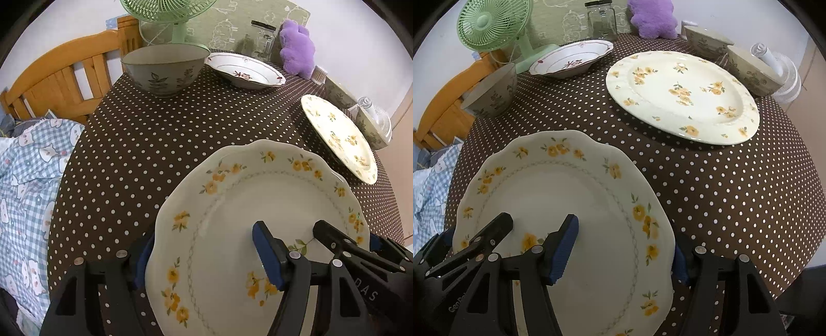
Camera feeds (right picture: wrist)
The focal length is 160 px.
Of the large oval flowered platter at (684, 95) and point (709, 176), the one in front from the camera's view is point (709, 176).
Straight-line distance, point (722, 232) to the large oval flowered platter at (684, 95): 7 inches.
The nearer to the camera, of point (653, 79) and point (513, 225), is point (513, 225).
Measured in 3D, the distance from point (553, 100) to point (709, 176) is 9 inches.
Measured from the camera, point (590, 85) sits behind point (722, 232) by 4 inches.
